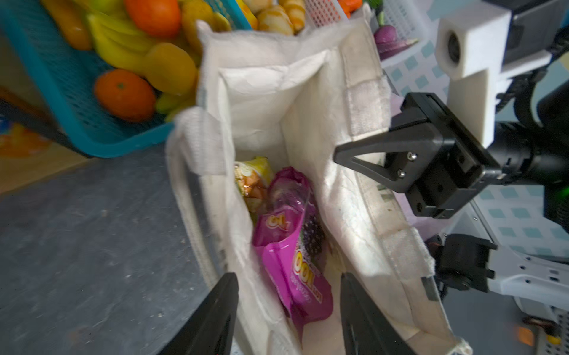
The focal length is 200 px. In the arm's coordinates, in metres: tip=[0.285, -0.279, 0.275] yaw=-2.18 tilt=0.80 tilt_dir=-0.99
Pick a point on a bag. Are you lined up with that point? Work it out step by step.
Bag: pixel (263, 110)
Going straight down, the gripper lands at: (228, 245)
Gap right in the image ≈ 0.014 m
Gap up in the image ≈ 0.151 m
Image right, in the arm's axes = (cos(yaw), sin(yaw)) = (cos(-2.18), sin(-2.18)) = (-0.572, -0.820)
Image up, in the arm's axes = (-sin(yaw), cos(yaw)) = (0.820, -0.572)
Move = gap right * image right + gap up * image up = 0.014 * (-0.572, -0.820) + 0.151 * (0.820, -0.572) = (0.116, -0.098) m
Target = tip + move = (0.285, -0.279) + (0.116, -0.098) = (0.401, -0.377) m
Length of the move = sqrt(0.116^2 + (-0.098)^2) = 0.152 m
Lined up (within 0.02 m)? 0.152 >= 0.02, so no
